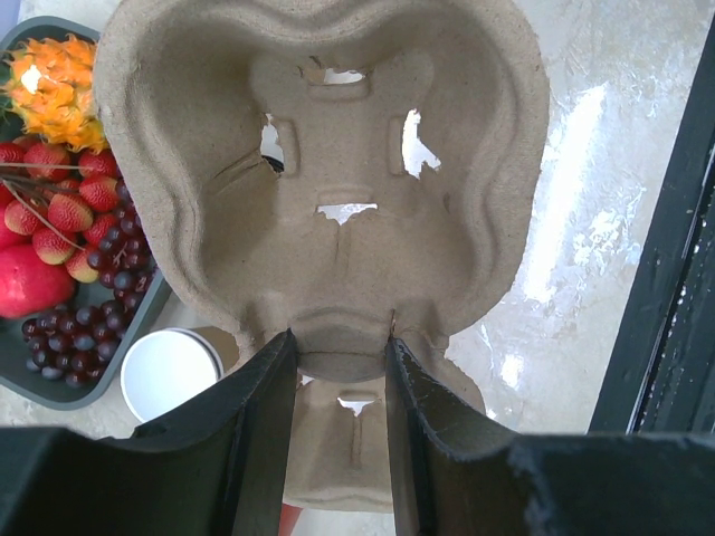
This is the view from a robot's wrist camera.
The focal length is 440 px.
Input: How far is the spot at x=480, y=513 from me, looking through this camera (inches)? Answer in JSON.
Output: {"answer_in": 1.8}
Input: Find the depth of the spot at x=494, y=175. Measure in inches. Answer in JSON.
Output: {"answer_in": 4.1}
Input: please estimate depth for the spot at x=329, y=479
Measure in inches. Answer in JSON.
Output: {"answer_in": 6.4}
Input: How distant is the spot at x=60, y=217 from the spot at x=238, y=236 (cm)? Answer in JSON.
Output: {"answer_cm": 37.3}
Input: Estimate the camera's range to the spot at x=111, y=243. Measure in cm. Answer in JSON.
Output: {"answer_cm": 43.5}
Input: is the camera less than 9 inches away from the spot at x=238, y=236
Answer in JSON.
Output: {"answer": true}
